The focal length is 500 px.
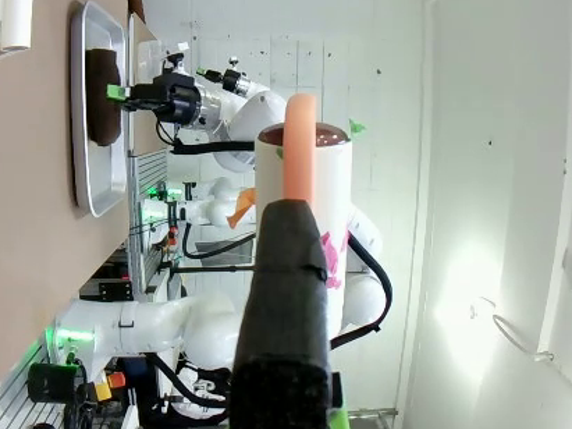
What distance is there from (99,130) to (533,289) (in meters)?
2.342

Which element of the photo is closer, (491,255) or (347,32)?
(491,255)

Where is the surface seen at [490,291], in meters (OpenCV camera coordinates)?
(1.259, 0.454, 2.907)

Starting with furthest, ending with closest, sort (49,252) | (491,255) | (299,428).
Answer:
(491,255) → (49,252) → (299,428)

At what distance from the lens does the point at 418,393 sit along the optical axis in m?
3.898

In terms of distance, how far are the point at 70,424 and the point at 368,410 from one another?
3.638m

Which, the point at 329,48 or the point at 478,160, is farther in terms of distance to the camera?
the point at 329,48

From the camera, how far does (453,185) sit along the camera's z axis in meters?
3.480

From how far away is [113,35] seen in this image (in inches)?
36.96

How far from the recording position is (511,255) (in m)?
2.658

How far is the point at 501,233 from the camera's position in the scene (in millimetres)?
2796

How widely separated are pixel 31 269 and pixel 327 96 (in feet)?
11.329

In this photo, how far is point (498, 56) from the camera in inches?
109.47

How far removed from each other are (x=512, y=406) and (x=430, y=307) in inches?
53.03

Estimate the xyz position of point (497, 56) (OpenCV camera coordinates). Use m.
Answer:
(1.280, -0.960, 2.780)

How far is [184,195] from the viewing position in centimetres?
285.6

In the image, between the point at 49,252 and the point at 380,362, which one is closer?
the point at 49,252

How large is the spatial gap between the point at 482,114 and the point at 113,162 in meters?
2.647

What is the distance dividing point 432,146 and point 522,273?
1542 millimetres

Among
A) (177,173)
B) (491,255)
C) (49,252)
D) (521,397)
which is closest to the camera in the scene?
(49,252)

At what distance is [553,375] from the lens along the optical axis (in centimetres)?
217.4

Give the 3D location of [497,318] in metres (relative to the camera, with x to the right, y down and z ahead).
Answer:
(1.249, 0.587, 2.752)

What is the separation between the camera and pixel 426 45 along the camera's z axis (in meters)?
3.797
